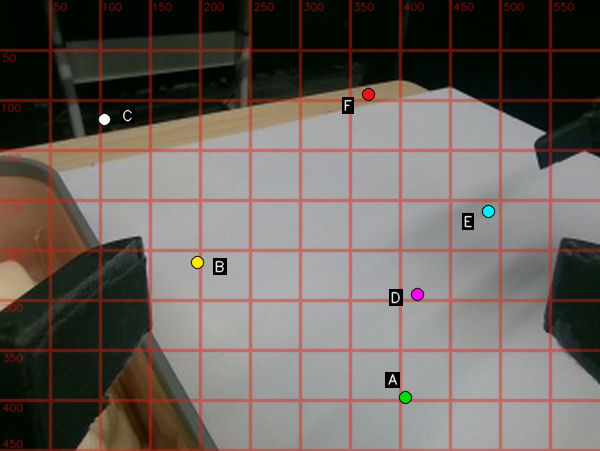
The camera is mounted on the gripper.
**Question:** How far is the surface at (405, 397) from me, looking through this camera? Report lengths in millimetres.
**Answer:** 254

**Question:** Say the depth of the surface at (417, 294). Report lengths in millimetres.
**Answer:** 324

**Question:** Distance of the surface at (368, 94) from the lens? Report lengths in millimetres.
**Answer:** 695

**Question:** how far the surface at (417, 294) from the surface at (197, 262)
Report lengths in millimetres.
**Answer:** 176

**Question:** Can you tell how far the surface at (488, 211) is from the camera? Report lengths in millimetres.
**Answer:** 427

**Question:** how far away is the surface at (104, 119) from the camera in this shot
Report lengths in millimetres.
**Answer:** 1815

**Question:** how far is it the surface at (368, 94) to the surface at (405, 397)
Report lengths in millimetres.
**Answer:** 554

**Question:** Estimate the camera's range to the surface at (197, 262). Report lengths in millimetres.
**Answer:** 321

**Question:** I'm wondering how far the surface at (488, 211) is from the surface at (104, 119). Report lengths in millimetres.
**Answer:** 1807

